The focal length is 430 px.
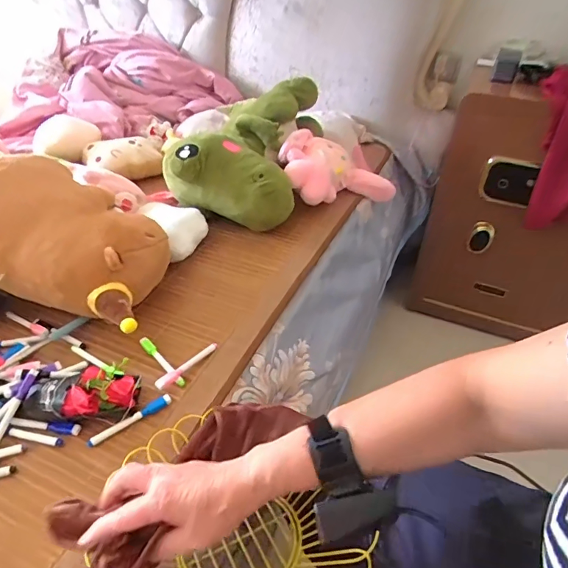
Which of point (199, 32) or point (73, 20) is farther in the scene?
point (73, 20)

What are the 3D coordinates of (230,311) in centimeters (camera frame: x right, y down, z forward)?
(-9.3, 4.8, 74.4)

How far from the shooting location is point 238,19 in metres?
1.255

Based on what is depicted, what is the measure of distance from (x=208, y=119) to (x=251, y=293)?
27.34 inches

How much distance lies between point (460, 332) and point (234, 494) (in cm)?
119.5

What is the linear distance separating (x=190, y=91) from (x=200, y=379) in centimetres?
105.9

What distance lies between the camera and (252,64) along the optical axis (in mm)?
1336

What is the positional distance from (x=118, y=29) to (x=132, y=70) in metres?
0.239

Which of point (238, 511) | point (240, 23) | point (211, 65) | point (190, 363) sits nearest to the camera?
point (238, 511)

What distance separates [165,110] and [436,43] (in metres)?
0.895

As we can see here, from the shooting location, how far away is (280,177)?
0.889 m

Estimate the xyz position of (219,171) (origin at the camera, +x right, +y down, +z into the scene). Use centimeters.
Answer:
(-13.0, -22.8, 86.7)

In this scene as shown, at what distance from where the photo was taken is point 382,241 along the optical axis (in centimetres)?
111.7

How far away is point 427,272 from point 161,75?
3.355 feet

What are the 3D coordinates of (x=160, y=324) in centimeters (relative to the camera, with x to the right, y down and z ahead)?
(-20.6, 6.7, 71.6)

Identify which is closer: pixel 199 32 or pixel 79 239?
pixel 79 239

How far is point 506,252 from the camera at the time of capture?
1.221 metres

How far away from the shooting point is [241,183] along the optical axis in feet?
2.853

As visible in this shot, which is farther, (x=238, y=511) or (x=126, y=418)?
(x=126, y=418)

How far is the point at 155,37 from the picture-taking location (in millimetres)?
1394

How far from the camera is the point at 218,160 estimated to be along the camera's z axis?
871mm

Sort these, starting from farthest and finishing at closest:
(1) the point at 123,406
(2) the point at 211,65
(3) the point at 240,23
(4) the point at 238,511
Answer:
1. (2) the point at 211,65
2. (3) the point at 240,23
3. (1) the point at 123,406
4. (4) the point at 238,511

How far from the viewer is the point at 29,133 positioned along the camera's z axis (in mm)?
1224
